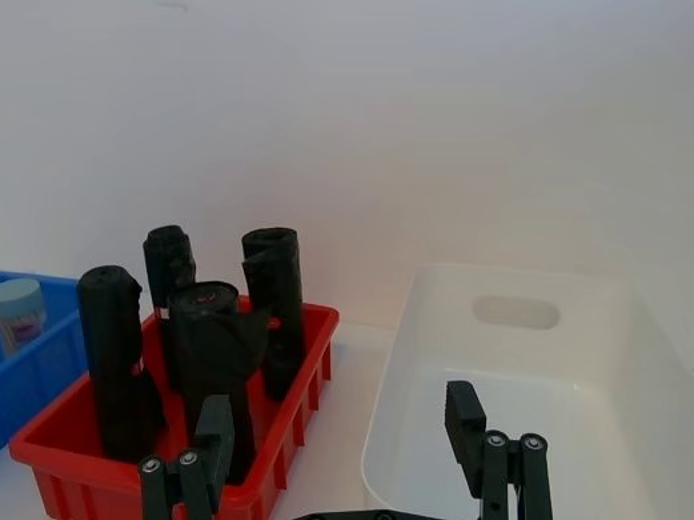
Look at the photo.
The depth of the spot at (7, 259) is 29.1 in.
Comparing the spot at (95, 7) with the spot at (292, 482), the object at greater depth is the spot at (95, 7).
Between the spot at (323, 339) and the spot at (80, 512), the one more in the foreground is the spot at (80, 512).
